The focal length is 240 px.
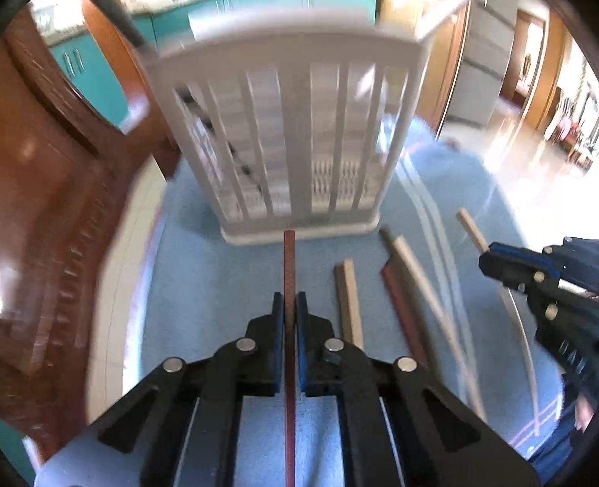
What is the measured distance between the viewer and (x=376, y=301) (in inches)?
6.44

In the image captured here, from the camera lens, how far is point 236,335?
0.496ft

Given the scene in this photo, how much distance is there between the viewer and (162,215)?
201 mm

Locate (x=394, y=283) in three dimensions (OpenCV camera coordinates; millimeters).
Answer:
(73, 30, 167)

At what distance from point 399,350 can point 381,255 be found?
78mm

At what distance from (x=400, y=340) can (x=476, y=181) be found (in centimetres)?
19.5

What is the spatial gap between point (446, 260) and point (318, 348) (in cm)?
15.7

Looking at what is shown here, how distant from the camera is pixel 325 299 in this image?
16.6 centimetres

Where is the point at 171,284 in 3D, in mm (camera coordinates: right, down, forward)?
(-103, 33, 166)

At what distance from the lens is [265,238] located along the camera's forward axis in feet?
0.624

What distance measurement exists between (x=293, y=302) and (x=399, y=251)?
0.378 feet

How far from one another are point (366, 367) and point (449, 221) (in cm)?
18.6

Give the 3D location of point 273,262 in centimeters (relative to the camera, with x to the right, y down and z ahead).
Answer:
(-2.0, 1.5, 18.2)

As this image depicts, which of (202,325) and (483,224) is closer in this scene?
(202,325)

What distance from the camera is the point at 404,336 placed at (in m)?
0.147

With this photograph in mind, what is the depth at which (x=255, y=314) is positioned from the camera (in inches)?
6.32

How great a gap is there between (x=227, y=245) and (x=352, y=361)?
14.9cm

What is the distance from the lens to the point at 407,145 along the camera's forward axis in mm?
235

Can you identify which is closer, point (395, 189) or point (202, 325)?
point (202, 325)

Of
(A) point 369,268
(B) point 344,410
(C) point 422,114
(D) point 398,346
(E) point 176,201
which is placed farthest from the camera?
(C) point 422,114

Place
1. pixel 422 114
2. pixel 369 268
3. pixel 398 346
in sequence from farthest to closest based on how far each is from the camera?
1. pixel 422 114
2. pixel 369 268
3. pixel 398 346

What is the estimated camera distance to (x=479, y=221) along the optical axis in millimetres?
187
